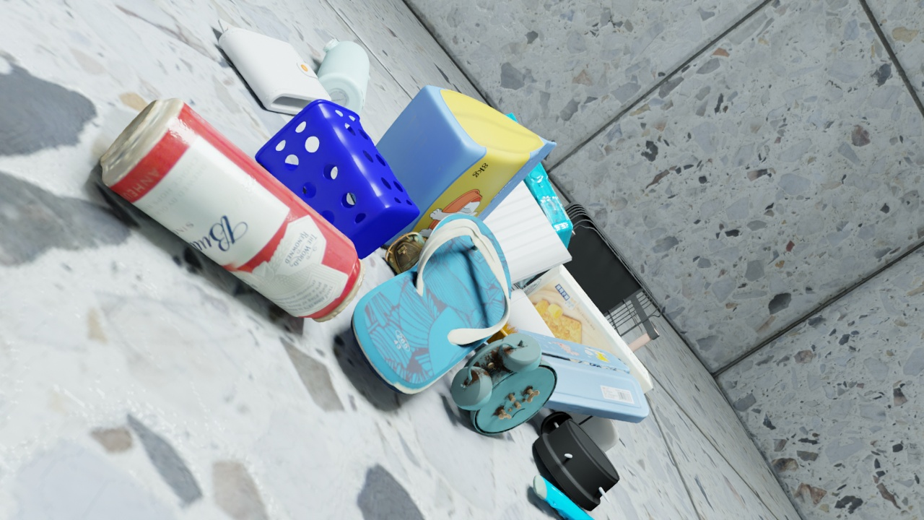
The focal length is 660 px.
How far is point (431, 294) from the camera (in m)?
0.561
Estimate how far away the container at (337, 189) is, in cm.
58.7
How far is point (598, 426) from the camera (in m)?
0.806
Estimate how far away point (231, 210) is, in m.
0.395
